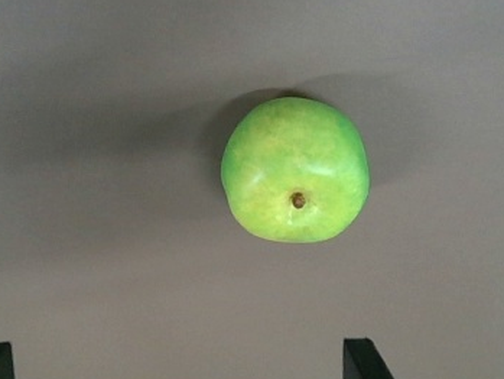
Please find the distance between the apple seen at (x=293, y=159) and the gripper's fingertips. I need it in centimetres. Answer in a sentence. The separation between the fingertips and the apple seen at (x=293, y=159) measures 14.4 cm.
